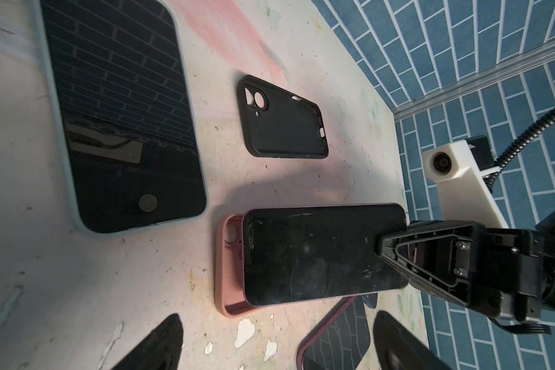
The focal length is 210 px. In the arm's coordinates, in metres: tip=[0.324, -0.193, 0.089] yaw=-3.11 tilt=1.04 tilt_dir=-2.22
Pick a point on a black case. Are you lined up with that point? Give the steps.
Black case: pixel (281, 128)
Going straight down, the gripper lands at: (191, 300)
Gap right in the image ≈ 0.085 m
Gap up in the image ≈ 0.162 m
Image right, in the arm's axes = (cos(yaw), sin(yaw)) = (cos(-3.11), sin(-3.11)) = (-1.000, -0.032)
Image up, in the arm's axes = (-sin(yaw), cos(yaw)) = (0.032, -1.000)
Move = gap right * image right + gap up * image up = 0.085 * (-1.000, -0.032) + 0.162 * (0.032, -1.000) = (-0.080, -0.165) m
Goal = tip + move = (0.324, -0.193) + (-0.080, -0.165) = (0.244, -0.358) m
Distance to move = sqrt((-0.080)^2 + (-0.165)^2) = 0.183 m
Lined up (within 0.02 m)? 0.183 >= 0.02, so no
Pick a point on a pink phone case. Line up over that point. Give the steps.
Pink phone case: pixel (233, 306)
Going straight down, the gripper lands at: (191, 300)
Gap right in the image ≈ 0.033 m
Gap up in the image ≈ -0.007 m
Image right, in the arm's axes = (cos(yaw), sin(yaw)) = (cos(-3.11), sin(-3.11)) = (-1.000, -0.032)
Image up, in the arm's axes = (-sin(yaw), cos(yaw)) = (0.032, -1.000)
Move = gap right * image right + gap up * image up = 0.033 * (-1.000, -0.032) + (-0.007) * (0.032, -1.000) = (-0.033, 0.006) m
Goal = tip + move = (0.324, -0.193) + (-0.033, 0.006) = (0.291, -0.187) m
Distance to move = sqrt((-0.033)^2 + 0.006^2) = 0.034 m
Lined up to begin with (within 0.02 m)? 0.034 >= 0.02, so no
